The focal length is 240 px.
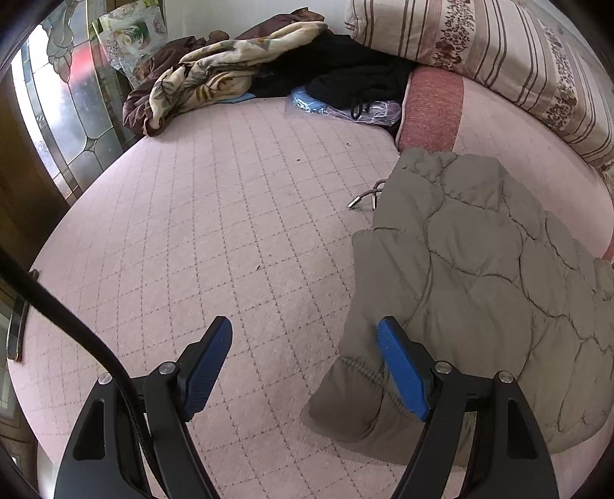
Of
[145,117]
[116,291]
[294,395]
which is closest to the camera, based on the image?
[294,395]

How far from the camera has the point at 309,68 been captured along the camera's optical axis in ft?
1.363

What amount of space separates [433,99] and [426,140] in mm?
90

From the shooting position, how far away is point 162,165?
338 mm

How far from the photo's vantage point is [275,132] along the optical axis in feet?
1.244

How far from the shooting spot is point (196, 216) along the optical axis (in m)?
0.277

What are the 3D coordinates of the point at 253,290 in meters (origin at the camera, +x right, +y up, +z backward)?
(-0.051, -0.034, -0.230)

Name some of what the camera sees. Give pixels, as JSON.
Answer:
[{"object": "stained-glass panel", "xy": [65, 100]}, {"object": "khaki quilted jacket", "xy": [480, 276]}]

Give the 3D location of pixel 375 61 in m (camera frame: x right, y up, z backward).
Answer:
(0.158, 0.435, -0.371)

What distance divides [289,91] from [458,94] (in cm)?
37.0

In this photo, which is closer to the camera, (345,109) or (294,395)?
(294,395)

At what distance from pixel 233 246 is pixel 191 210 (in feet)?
0.298

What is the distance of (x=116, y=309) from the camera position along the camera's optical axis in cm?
20.0

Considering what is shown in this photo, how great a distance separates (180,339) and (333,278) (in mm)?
168

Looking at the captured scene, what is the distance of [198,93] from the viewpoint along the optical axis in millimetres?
392

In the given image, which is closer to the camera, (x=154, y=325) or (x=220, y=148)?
(x=154, y=325)

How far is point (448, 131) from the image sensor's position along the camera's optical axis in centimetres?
32.9

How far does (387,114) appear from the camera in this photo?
397 millimetres
